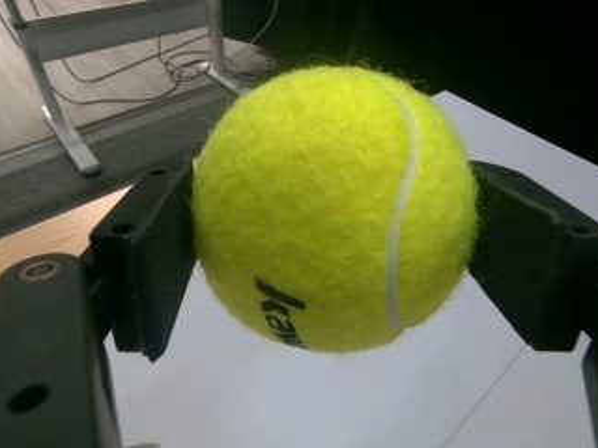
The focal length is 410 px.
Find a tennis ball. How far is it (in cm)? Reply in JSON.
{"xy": [333, 183], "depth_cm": 7.9}
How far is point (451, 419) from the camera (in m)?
0.286
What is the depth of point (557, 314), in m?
0.082
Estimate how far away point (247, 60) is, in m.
2.216
